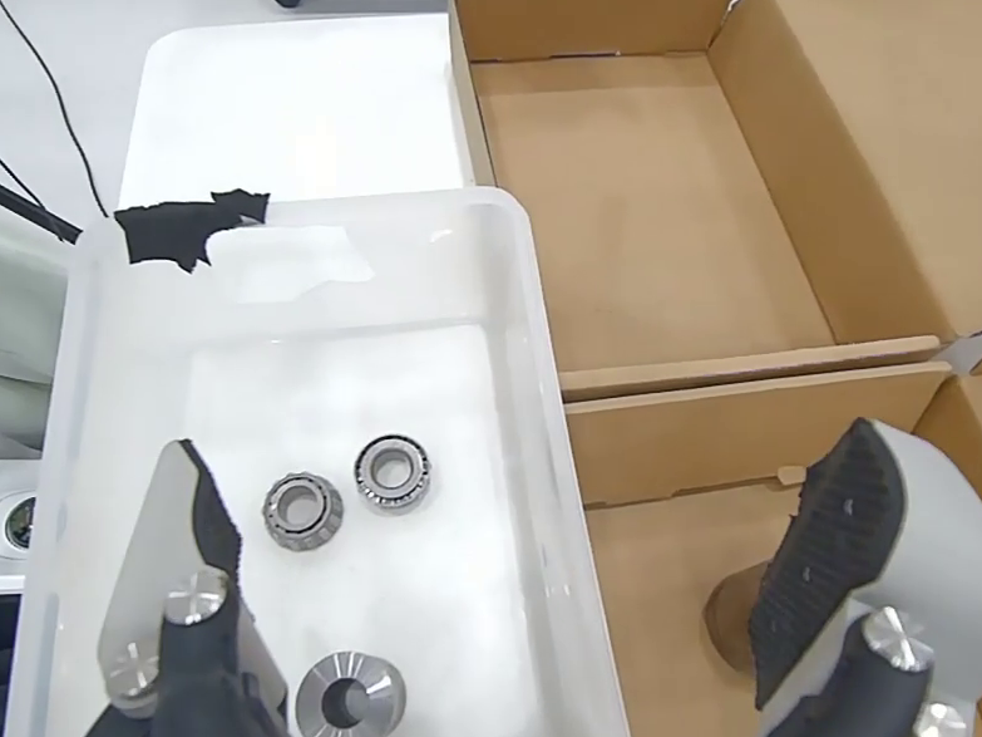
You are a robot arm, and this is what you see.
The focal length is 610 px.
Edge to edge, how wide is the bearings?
3.7 cm
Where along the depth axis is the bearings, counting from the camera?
30.2 cm
